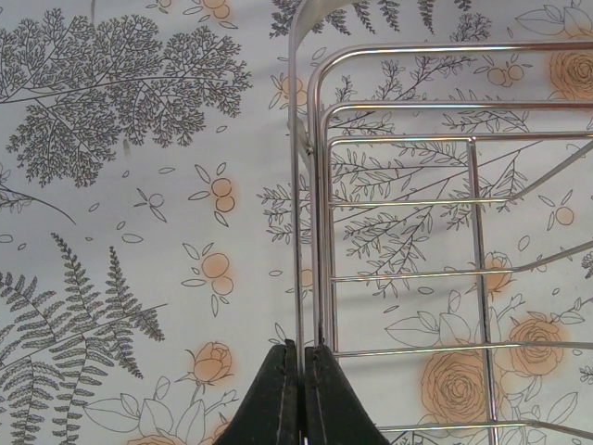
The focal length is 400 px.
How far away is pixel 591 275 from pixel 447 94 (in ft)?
0.373

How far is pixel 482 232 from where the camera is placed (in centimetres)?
19.5

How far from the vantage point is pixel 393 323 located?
189mm

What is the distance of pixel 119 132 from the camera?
192 millimetres

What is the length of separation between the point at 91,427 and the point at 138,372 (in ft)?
0.104

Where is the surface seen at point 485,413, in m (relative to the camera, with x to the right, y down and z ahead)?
(0.088, 0.089, 0.187)

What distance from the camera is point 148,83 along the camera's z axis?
0.640ft

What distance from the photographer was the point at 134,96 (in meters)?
0.194

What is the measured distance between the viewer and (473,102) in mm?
201

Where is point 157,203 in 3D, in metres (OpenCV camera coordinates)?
(-0.066, -0.009, 0.189)

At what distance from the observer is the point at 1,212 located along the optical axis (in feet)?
0.609

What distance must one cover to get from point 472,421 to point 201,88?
0.204m

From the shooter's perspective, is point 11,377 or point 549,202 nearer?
point 11,377

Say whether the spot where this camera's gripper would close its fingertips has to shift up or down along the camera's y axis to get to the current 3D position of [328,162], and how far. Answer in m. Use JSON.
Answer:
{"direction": "up", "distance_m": 0.063}

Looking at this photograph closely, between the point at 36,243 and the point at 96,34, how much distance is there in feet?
0.348

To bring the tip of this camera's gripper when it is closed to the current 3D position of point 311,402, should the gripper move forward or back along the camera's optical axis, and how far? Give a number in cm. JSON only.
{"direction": "back", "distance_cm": 2.7}

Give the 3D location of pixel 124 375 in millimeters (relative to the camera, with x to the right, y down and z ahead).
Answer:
(-78, 70, 181)

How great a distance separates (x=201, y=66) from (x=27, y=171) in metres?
0.098

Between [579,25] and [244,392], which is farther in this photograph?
[579,25]

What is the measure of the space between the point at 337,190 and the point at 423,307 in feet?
0.226

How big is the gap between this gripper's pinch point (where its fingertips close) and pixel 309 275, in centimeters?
9.5

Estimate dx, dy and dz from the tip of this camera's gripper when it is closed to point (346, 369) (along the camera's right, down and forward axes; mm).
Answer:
(22, 34, 91)

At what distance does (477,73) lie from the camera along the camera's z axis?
204 mm

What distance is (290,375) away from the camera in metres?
0.079

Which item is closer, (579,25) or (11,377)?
(11,377)
